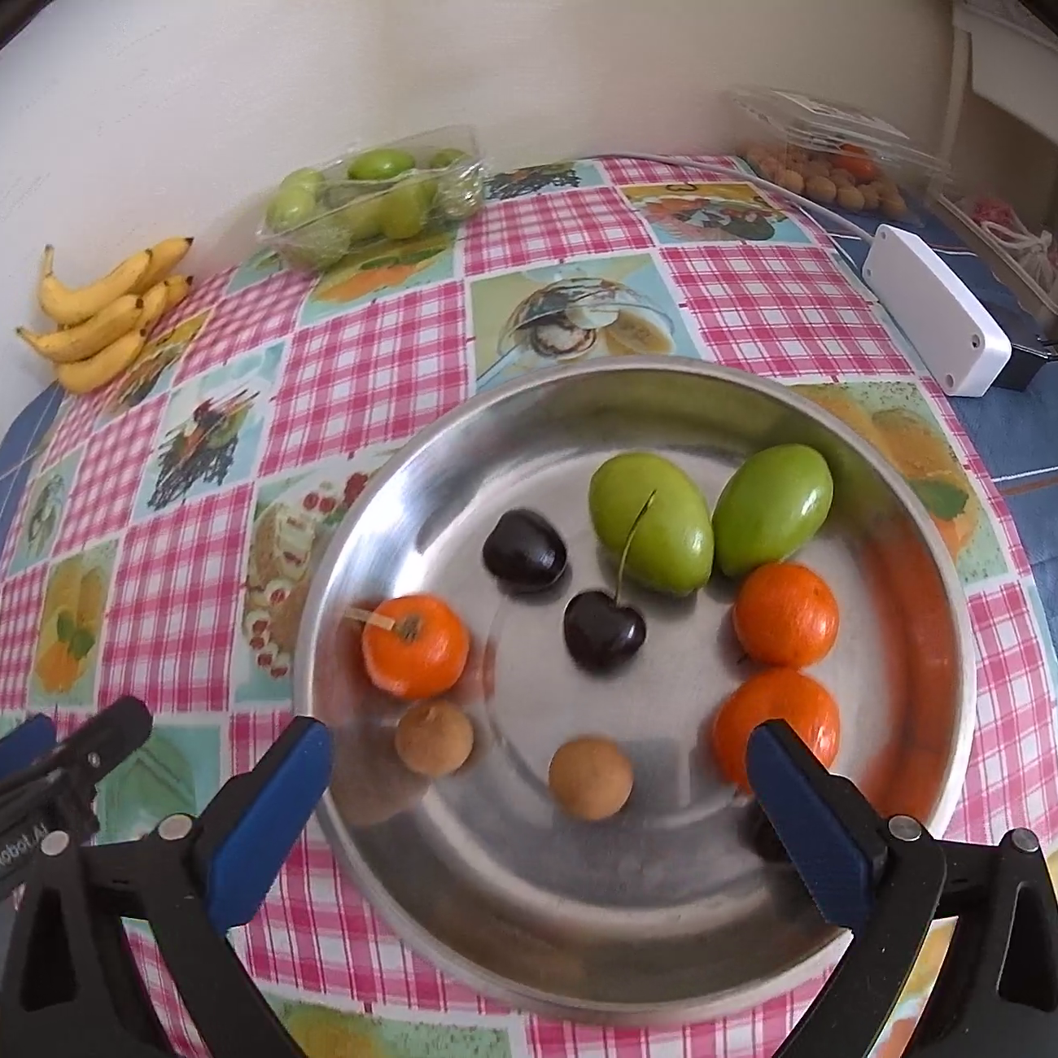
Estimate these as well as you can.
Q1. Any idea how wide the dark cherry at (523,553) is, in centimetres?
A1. roughly 3 centimetres

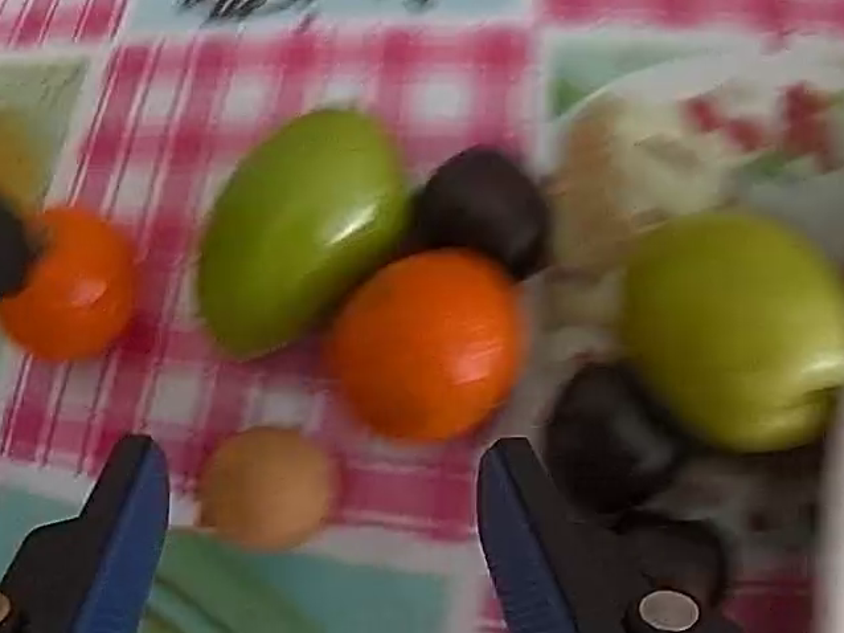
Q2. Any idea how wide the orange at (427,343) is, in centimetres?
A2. roughly 4 centimetres

